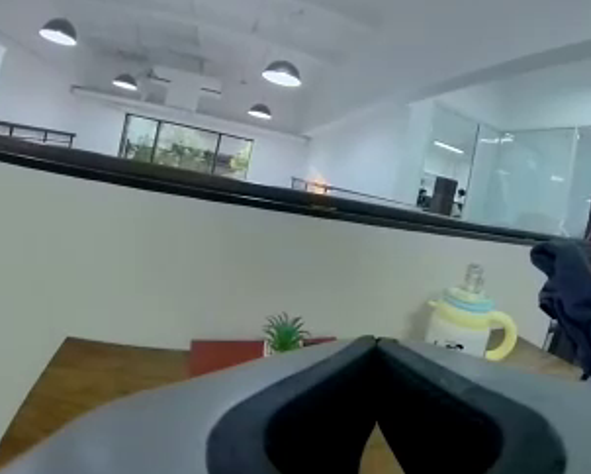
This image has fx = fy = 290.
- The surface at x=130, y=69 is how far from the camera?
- About 5009 mm from the camera.
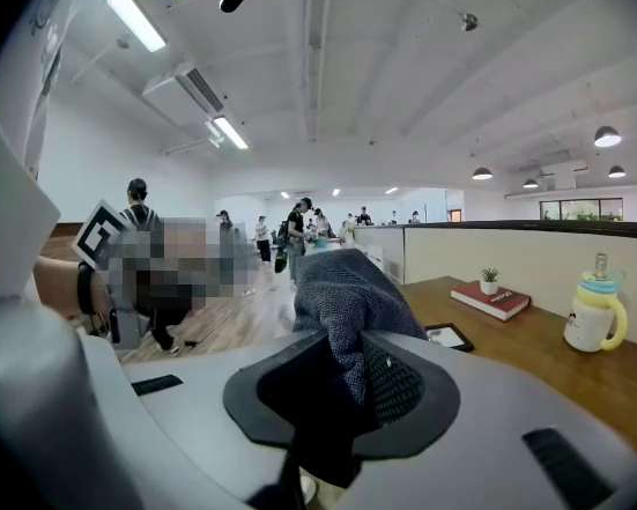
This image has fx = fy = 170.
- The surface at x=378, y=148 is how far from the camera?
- About 3900 mm from the camera.
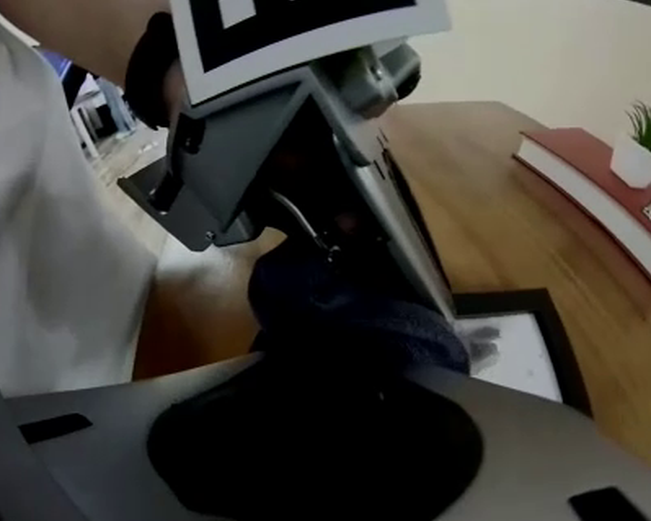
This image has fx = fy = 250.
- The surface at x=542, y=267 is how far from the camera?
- About 155 mm from the camera.
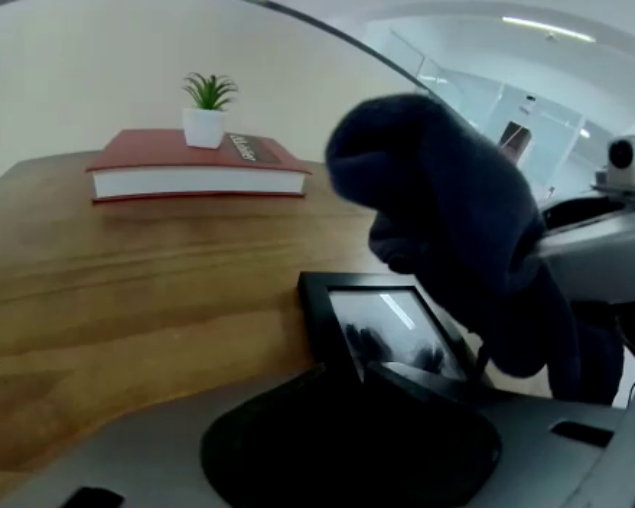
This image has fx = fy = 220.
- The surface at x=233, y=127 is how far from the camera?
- About 342 mm from the camera.
